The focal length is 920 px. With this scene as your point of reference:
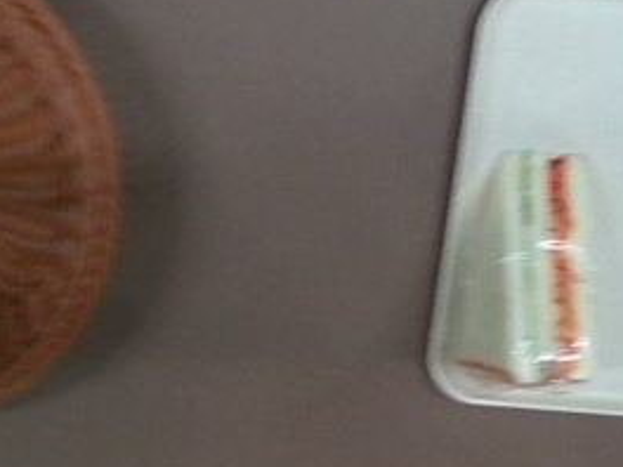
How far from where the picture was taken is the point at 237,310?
1.908 ft

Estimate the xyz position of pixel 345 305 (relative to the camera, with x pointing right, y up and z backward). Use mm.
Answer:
(22, -46, -582)

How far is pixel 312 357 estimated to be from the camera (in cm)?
59.1

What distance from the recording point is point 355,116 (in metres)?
0.551

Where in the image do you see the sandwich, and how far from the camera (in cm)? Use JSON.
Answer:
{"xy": [541, 270], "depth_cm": 53.3}

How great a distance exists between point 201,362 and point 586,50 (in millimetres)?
304

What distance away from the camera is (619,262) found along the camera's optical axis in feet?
1.893

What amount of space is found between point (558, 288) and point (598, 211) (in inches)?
2.72

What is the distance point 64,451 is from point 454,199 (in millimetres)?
306

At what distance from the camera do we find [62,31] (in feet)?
1.588

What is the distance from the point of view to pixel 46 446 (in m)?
0.604

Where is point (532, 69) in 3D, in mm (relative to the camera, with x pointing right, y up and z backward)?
(130, 96, -544)

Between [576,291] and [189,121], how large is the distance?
0.249 meters

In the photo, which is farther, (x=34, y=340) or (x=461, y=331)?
(x=461, y=331)

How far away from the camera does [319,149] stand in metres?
0.556

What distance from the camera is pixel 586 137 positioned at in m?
0.556

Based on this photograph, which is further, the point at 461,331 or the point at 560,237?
the point at 461,331
